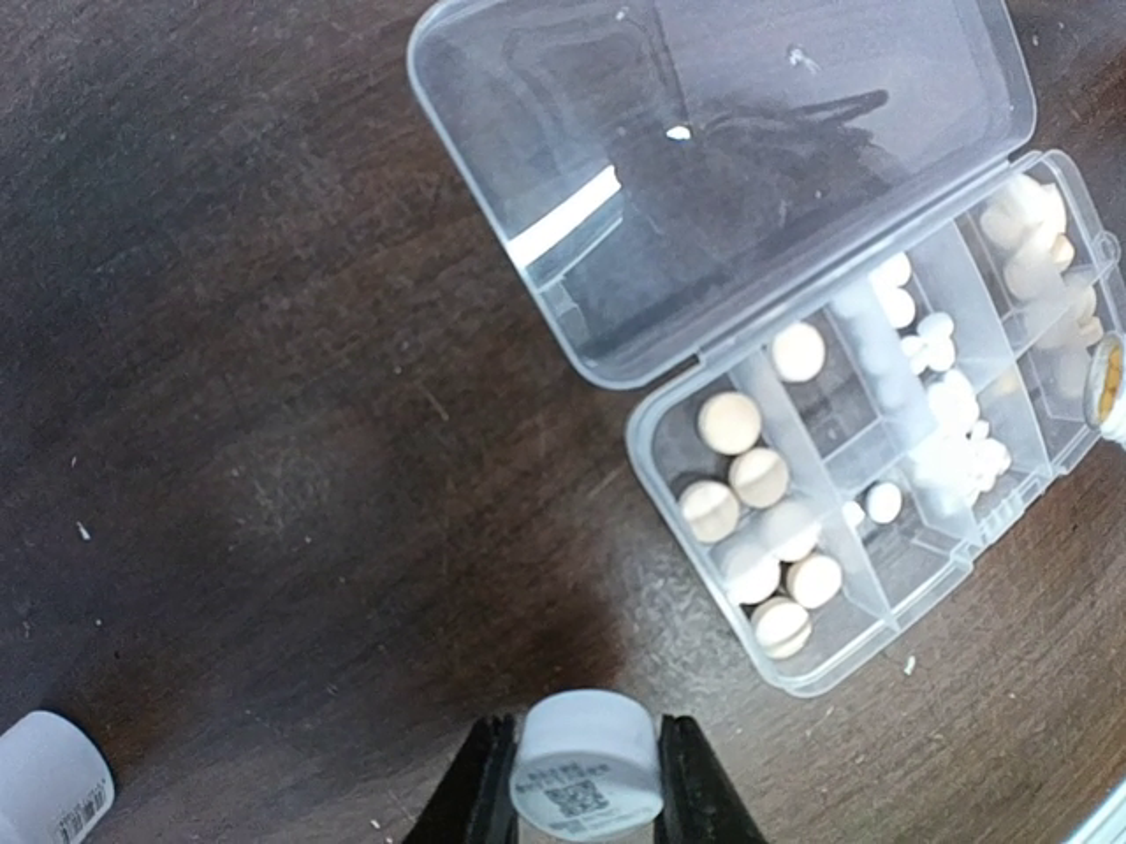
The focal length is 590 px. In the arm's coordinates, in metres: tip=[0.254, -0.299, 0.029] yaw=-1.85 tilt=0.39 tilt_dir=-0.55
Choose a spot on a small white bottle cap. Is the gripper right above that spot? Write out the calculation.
Small white bottle cap: at (584, 783)
Going straight down, the gripper lands at: (584, 746)
Error right in the picture ≈ -0.002 m
Error up in the picture ≈ 0.004 m
Picture right, in the arm's axes = (cos(yaw), sin(yaw)) = (cos(-1.85), sin(-1.85)) = (-0.276, -0.961)
Picture up, in the arm's axes = (-sin(yaw), cos(yaw)) = (0.961, -0.276)
Move = error right * picture right + error up * picture up = -0.002 * (-0.276, -0.961) + 0.004 * (0.961, -0.276) = (0.004, 0.001) m
New position = tip + move = (0.254, -0.299) + (0.004, 0.001) = (0.258, -0.298) m
Distance to move = sqrt(0.004^2 + 0.001^2) = 0.004 m
Lined up (within 0.02 m)? 0.004 < 0.02, so yes
